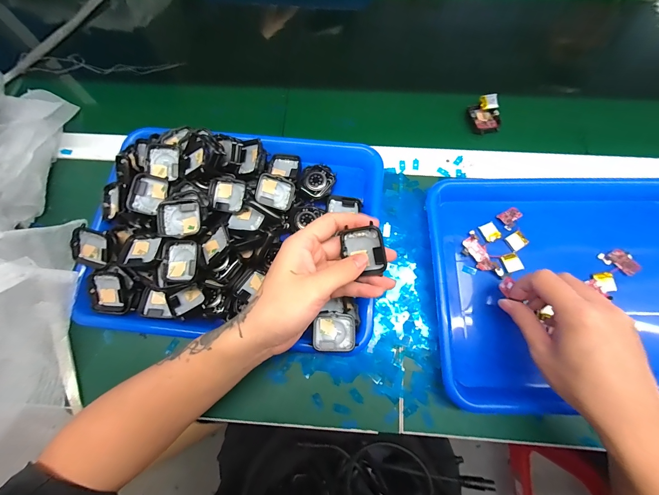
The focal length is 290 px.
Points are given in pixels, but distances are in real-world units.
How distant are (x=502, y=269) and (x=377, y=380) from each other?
0.189m

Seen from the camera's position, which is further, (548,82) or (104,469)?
(548,82)

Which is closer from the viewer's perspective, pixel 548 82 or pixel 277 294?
pixel 277 294

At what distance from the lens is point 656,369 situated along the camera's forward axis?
34.8cm

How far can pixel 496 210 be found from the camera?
0.354 metres

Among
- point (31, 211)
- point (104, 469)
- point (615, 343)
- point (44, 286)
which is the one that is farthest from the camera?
point (31, 211)

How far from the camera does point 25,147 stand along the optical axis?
34.8 cm

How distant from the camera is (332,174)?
1.157ft

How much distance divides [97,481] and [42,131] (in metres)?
0.399

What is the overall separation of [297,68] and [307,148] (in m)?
0.819

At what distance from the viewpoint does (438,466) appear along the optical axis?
0.408m

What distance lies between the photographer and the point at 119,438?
0.791 feet

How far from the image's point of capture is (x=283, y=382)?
314 mm

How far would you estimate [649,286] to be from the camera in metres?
0.370

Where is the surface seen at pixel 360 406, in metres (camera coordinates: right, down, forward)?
(0.033, 0.169, 0.306)

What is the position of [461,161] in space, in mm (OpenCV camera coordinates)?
(175, -114, 380)

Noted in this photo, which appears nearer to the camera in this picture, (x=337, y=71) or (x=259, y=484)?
(x=259, y=484)

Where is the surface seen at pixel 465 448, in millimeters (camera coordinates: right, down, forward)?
(421, 622, 893)

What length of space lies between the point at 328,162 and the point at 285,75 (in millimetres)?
832

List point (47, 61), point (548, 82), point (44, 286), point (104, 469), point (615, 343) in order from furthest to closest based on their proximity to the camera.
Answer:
point (548, 82) → point (47, 61) → point (44, 286) → point (104, 469) → point (615, 343)

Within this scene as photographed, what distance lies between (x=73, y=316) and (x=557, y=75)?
1.349 m

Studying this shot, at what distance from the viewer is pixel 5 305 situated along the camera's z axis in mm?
267

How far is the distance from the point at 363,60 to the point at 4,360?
1143 mm
